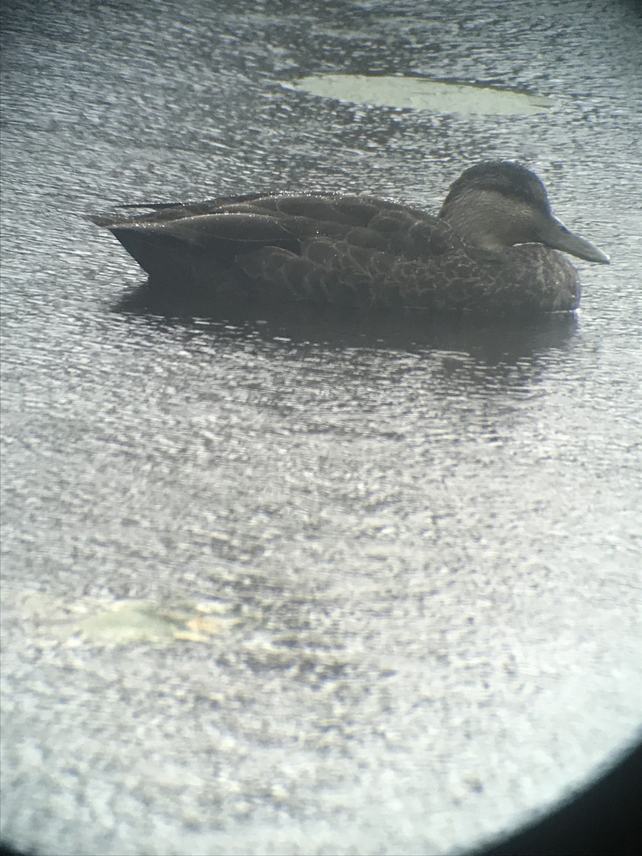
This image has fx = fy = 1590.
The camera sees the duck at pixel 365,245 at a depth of 4.6 feet.
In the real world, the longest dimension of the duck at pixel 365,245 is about 1.5 feet.
